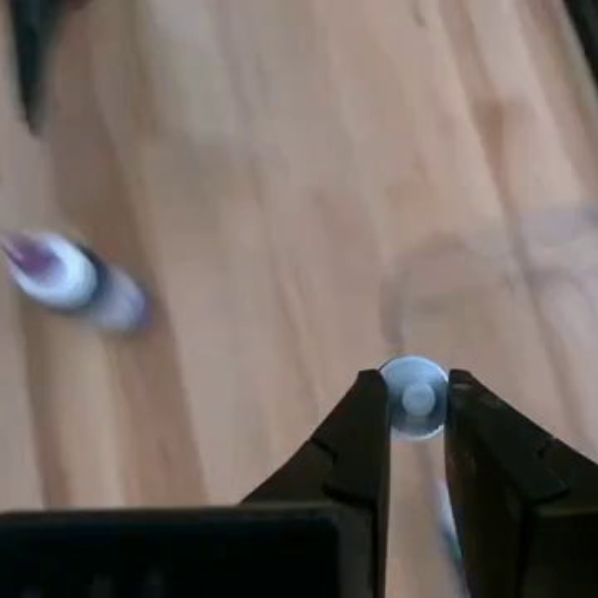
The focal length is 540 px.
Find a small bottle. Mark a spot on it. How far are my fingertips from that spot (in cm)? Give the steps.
Where the fingertips would meet: at (421, 392), depth ≈ 10.9 cm
Small bottle: at (62, 273), depth ≈ 23.3 cm
Ahead = object depth - fingertip depth = 23.3 - 10.9 = 12.4 cm
Right of the fingertips ≈ -14.4 cm
Down from the fingertips ≈ -3.1 cm
Distance = sqrt(ahead^2 + right^2 + down^2) = sqrt(12.4^2 + (-14.4)^2 + (-3.1)^2) = 19.3 cm
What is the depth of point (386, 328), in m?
0.339
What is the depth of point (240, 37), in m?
0.368
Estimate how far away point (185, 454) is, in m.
0.312
